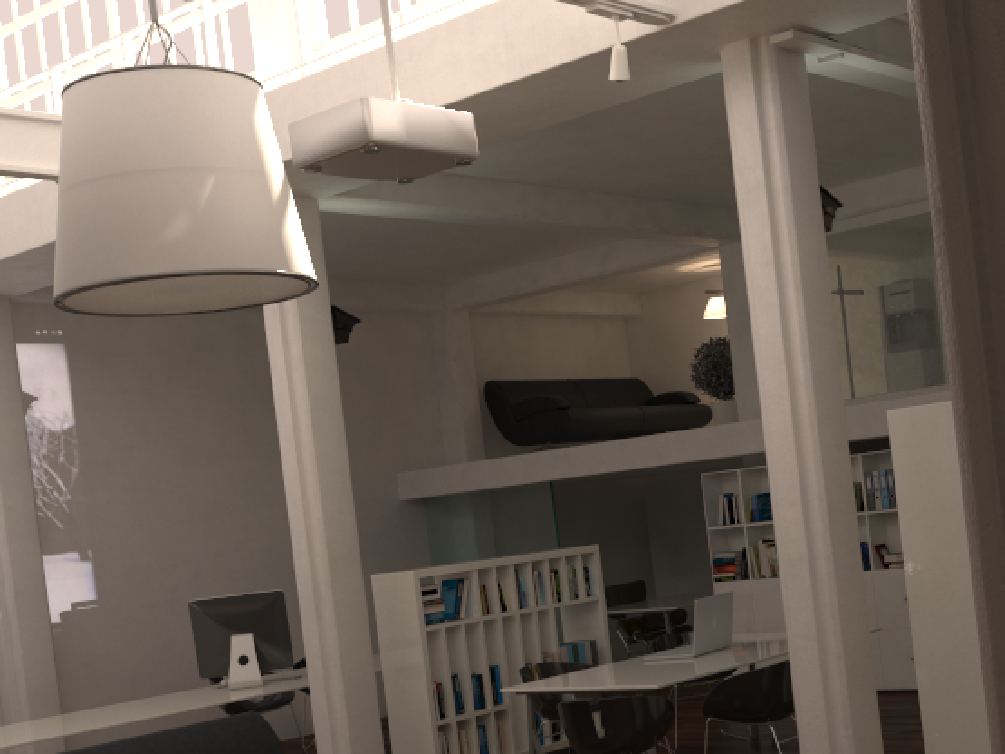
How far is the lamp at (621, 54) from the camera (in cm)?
902.8
